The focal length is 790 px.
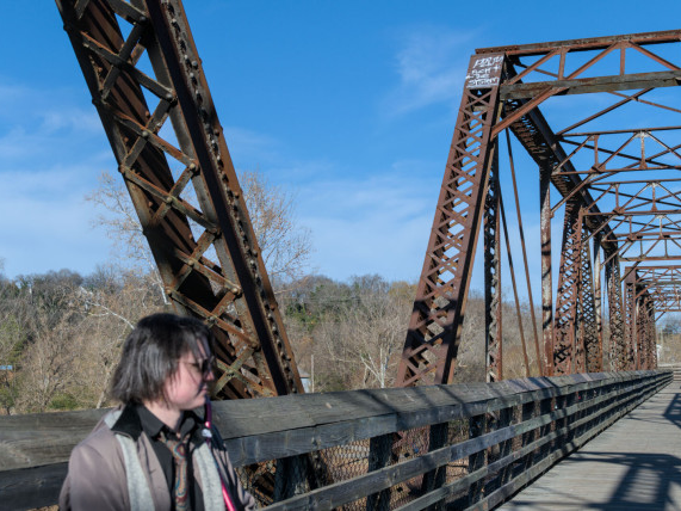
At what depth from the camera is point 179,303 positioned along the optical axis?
405 cm

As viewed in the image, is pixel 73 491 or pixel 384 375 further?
pixel 384 375

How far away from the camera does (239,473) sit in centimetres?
370

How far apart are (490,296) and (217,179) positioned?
7.11 m

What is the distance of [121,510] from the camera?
191cm

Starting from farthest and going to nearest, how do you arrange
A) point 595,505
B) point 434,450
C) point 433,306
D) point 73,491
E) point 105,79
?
point 433,306
point 595,505
point 434,450
point 105,79
point 73,491

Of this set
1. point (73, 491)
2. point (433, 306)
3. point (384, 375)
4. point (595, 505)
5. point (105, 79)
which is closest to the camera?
point (73, 491)

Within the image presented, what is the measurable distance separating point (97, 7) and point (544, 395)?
7.27m

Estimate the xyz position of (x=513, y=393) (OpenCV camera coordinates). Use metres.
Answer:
(1.71, 1.36, 7.83)

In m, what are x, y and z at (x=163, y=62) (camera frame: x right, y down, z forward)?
(-0.82, -0.90, 3.70)

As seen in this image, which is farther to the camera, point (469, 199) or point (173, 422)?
point (469, 199)

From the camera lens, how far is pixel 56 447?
241 cm

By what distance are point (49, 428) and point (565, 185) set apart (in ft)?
62.6

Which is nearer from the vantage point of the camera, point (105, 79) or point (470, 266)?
point (105, 79)

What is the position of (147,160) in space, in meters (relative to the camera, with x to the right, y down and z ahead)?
(-0.96, -0.47, 3.94)

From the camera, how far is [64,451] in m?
2.43

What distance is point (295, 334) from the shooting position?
46.6 metres

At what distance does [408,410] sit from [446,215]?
4784 mm

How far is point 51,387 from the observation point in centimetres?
2642

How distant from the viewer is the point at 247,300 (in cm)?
406

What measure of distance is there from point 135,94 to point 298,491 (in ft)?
6.89

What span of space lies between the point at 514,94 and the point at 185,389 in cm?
984

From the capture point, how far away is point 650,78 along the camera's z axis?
36.0 ft
